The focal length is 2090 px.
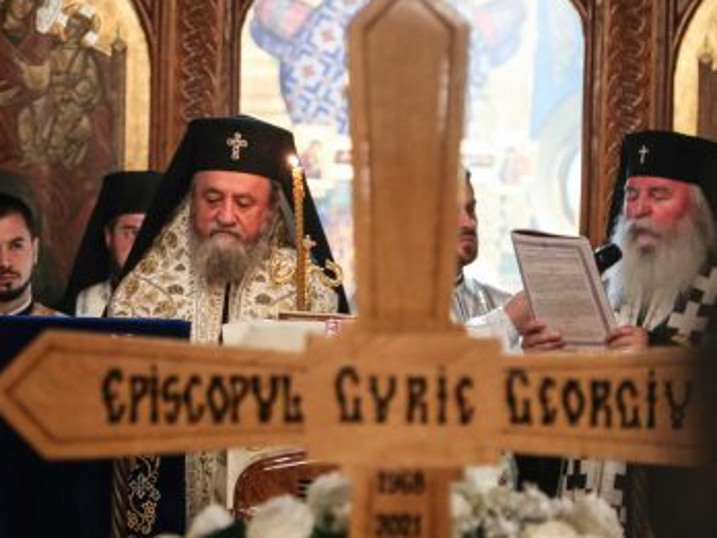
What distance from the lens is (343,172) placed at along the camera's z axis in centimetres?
998

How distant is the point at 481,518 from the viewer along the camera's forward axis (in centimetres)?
216

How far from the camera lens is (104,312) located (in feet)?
22.2

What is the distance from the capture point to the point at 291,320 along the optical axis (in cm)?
424

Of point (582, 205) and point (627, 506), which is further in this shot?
point (582, 205)

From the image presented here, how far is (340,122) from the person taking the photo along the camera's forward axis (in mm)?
10194

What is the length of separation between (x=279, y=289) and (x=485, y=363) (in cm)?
405

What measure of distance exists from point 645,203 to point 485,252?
3700 mm

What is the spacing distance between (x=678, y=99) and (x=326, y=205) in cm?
173

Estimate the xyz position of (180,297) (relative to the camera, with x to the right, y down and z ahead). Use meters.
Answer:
(-0.50, 0.08, 5.90)

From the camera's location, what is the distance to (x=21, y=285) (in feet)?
21.2

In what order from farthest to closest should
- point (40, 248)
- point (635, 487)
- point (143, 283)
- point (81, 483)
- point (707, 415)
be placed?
point (40, 248) > point (143, 283) > point (635, 487) > point (81, 483) > point (707, 415)

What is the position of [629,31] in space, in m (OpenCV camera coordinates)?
(1.26, -1.10, 9.75)

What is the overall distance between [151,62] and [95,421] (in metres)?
8.00

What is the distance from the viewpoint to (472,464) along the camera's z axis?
189 centimetres

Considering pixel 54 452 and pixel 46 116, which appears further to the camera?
pixel 46 116

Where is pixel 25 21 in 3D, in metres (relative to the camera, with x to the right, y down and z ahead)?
(-1.56, -1.16, 9.80)

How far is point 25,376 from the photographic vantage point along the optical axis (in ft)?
5.96

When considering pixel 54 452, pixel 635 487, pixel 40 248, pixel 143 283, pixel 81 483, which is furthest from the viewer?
pixel 40 248

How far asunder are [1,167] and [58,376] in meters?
7.95

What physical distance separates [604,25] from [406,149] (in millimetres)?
8031

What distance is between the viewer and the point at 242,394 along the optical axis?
6.23ft
